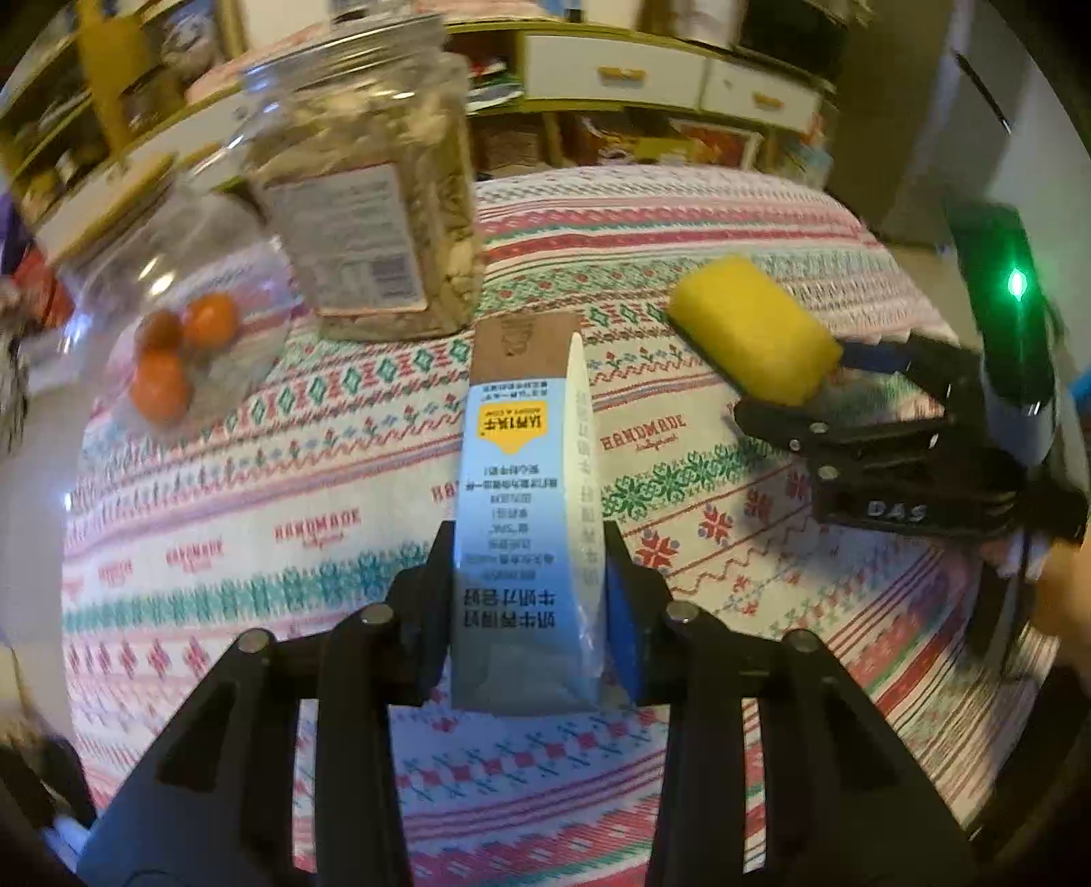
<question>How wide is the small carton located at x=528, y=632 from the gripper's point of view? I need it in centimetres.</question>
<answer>Around 3.6cm</answer>
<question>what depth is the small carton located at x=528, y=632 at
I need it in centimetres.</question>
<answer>Around 8.7cm</answer>
